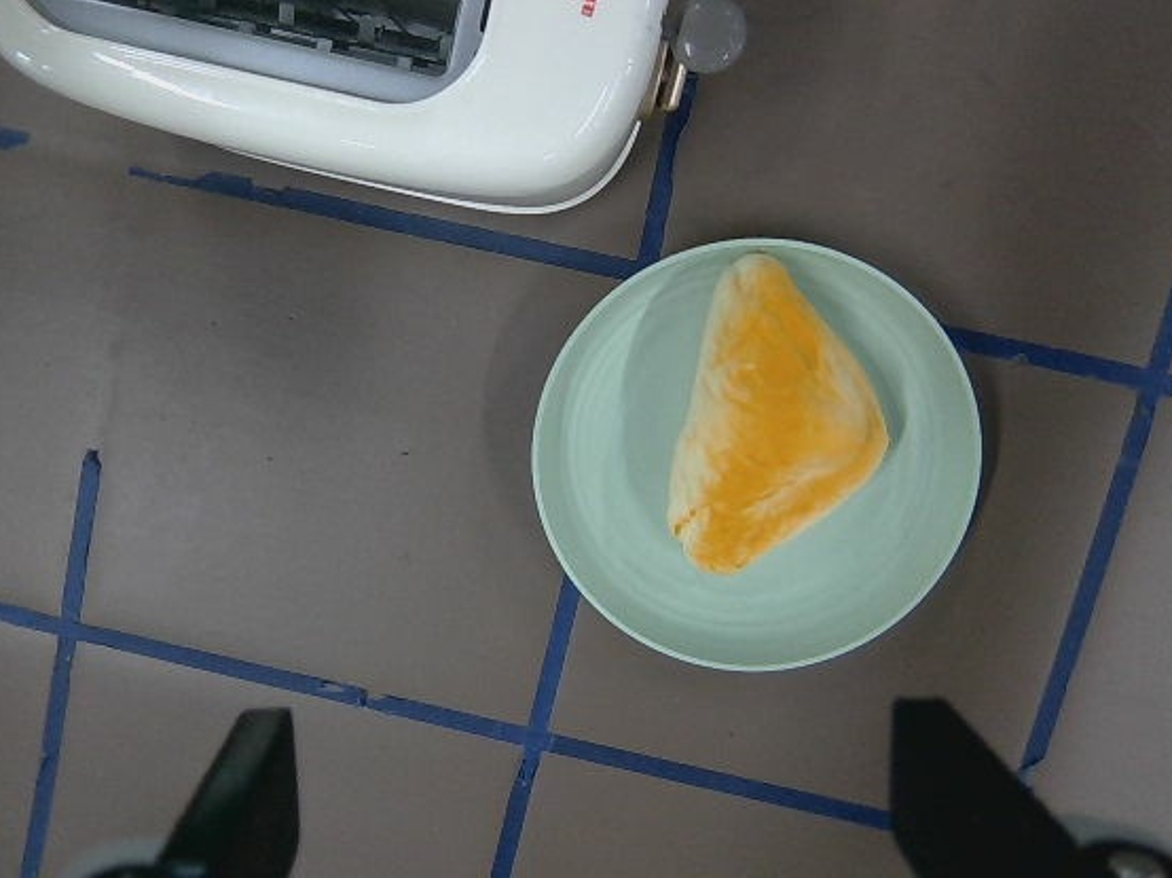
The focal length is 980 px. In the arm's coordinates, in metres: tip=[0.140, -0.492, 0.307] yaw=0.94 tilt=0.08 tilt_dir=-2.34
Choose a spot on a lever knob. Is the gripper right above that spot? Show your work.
Lever knob: at (709, 34)
Going straight down, the gripper lands at: (594, 441)
Gap right in the picture ~ 0.039 m
Gap up in the picture ~ 0.151 m
Picture right, in the arm's axes = (cos(yaw), sin(yaw)) = (cos(0.94), sin(0.94)) = (0.590, 0.808)
Picture up, in the arm's axes = (-sin(yaw), cos(yaw)) = (-0.808, 0.590)
Move = gap right * picture right + gap up * picture up = 0.039 * (0.590, 0.808) + 0.151 * (-0.808, 0.590) = (-0.099, 0.121) m
Target = tip + move = (0.140, -0.492) + (-0.099, 0.121) = (0.041, -0.371) m
Distance to move = sqrt((-0.099)**2 + 0.121**2) = 0.156 m
Lined up (within 0.02 m)? 0.156 >= 0.02, so no
